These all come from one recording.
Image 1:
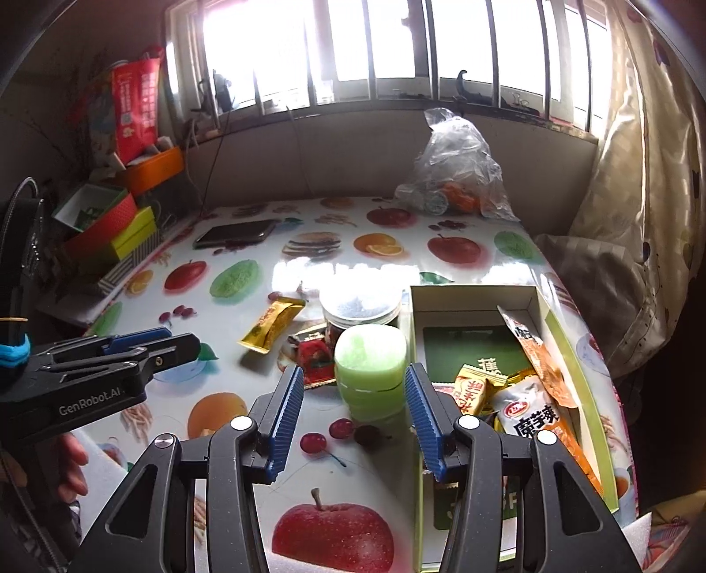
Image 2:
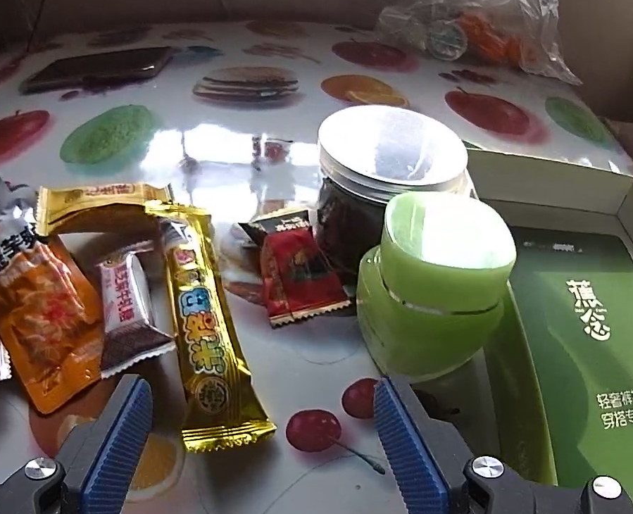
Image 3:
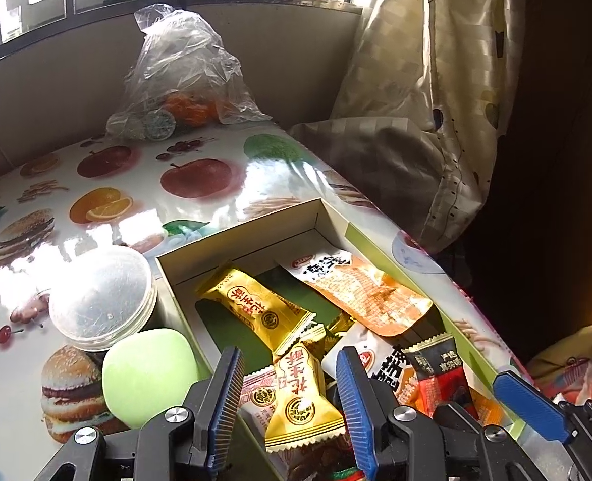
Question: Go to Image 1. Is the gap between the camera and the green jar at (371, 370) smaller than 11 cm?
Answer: no

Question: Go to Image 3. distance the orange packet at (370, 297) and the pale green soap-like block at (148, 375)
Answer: about 14.8 cm

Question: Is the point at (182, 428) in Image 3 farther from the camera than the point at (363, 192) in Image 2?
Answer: no

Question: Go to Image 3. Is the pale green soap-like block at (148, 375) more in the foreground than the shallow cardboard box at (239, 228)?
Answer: yes

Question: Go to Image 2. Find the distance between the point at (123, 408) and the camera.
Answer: about 9.4 cm

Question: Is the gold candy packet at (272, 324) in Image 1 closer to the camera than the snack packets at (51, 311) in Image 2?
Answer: no

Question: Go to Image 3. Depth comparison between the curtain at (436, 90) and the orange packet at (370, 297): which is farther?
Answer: the curtain

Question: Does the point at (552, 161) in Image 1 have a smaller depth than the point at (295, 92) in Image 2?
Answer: no

